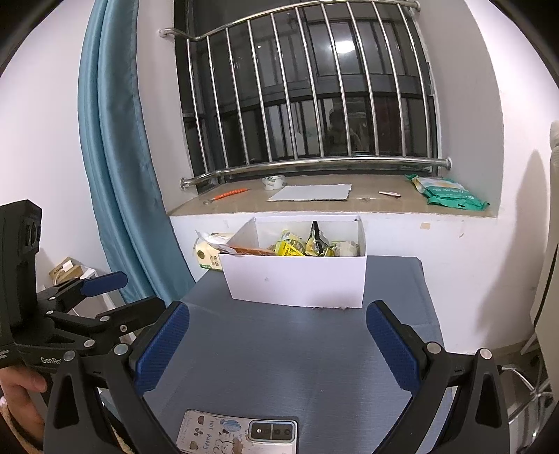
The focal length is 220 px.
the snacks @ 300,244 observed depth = 0.515 metres
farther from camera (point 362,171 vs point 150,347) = point 362,171
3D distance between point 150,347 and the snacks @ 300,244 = 0.463 metres
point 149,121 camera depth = 0.683 metres
